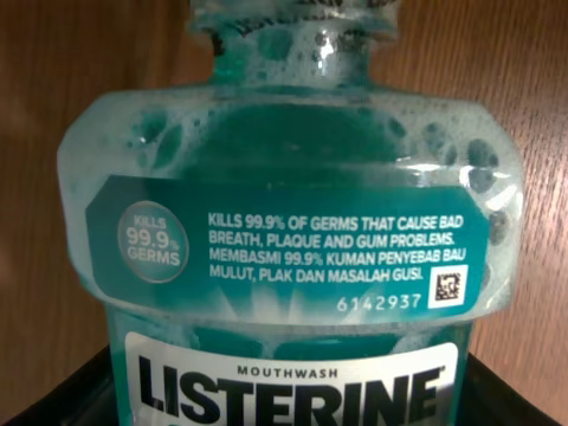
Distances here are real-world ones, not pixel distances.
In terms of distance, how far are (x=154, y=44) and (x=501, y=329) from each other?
17.5 centimetres

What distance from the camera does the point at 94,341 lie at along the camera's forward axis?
5.79 inches

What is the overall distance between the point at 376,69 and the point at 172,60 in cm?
7.6

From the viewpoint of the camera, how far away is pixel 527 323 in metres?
0.157

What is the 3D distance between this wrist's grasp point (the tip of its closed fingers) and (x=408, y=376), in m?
0.043

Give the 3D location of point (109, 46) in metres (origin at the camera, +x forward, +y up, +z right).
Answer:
(0.138, 0.060, -0.063)

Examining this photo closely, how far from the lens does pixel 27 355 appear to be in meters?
0.148

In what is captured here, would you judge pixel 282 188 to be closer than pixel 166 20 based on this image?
Yes

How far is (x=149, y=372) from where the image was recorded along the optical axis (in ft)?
0.197

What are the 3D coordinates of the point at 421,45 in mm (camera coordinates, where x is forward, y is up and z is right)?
(144, 63, 52)

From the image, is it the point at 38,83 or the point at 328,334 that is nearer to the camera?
the point at 328,334

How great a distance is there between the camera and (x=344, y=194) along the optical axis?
5.0 cm

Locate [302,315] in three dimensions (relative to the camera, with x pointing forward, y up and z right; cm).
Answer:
(5.1, -1.4, 0.2)

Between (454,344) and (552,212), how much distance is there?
0.124 meters

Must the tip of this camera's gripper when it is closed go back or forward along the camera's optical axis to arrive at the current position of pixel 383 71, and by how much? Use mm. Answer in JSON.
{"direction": "forward", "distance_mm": 49}

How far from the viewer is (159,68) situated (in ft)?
0.458

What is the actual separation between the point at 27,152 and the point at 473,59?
170 mm

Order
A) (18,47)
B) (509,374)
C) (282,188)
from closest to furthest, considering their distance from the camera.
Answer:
(282,188), (18,47), (509,374)

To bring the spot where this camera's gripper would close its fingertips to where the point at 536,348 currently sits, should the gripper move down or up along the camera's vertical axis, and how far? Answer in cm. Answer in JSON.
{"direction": "down", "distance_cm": 2.2}

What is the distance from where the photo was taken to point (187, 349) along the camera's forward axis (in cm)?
5.6

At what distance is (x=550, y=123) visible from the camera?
0.149 meters

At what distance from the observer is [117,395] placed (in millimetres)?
70

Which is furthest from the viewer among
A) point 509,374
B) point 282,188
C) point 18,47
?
point 509,374

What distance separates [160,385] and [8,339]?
12.5 cm

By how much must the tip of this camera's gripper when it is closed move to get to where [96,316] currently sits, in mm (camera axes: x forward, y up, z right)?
(51, -5, -71)

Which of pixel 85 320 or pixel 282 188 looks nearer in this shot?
pixel 282 188
